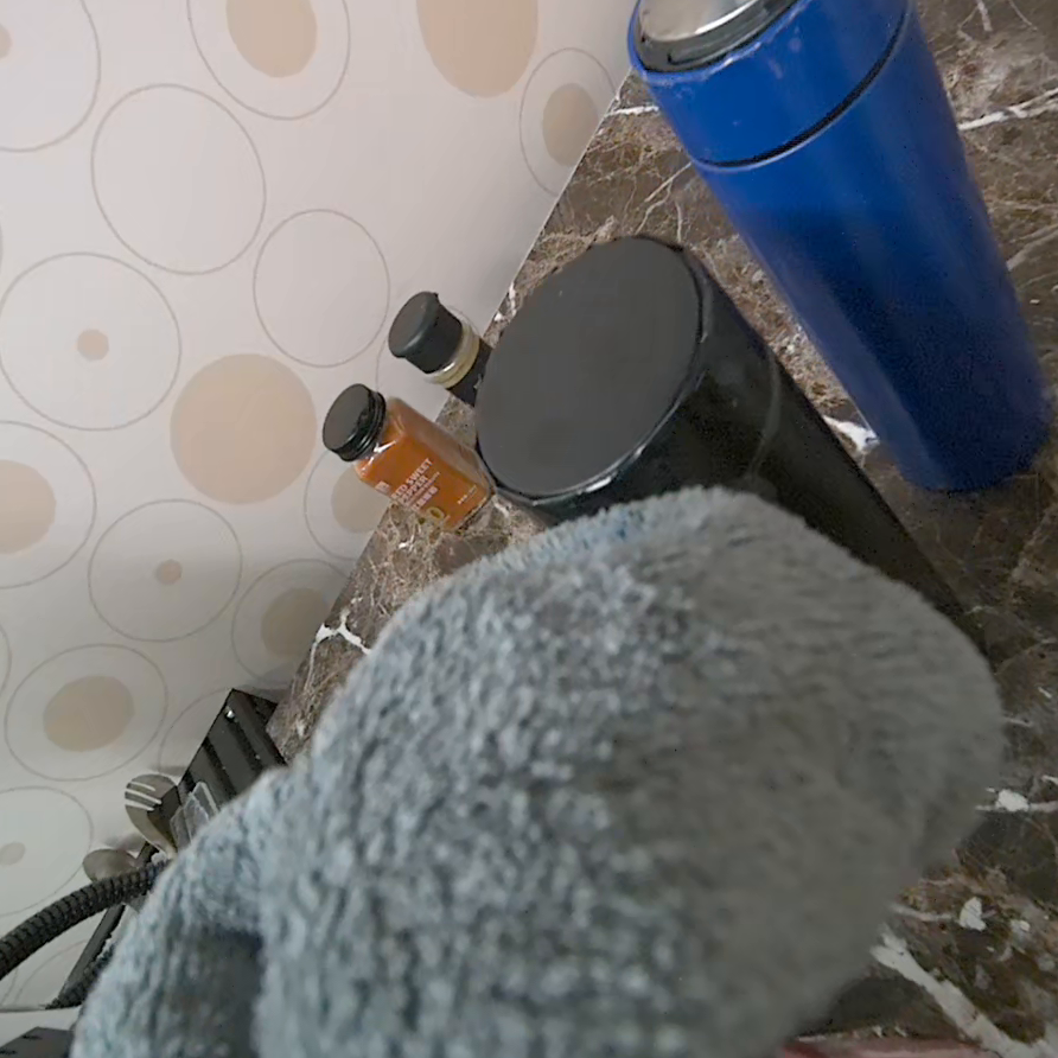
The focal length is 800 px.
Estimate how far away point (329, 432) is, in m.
0.47
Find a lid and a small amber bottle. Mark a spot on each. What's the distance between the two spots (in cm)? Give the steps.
Lid: pixel (597, 344), depth ≈ 16.7 cm
Small amber bottle: pixel (415, 463), depth ≈ 48.1 cm
Offset in the image plane ≈ 8.4 cm
Depth offset = 48.1 - 16.7 = 31.4 cm
Straight-line distance = √(offset in the image plane² + depth offset²) = √(8.4² + 31.4²) = 32.5 cm
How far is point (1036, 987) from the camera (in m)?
0.26
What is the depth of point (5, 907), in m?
0.59
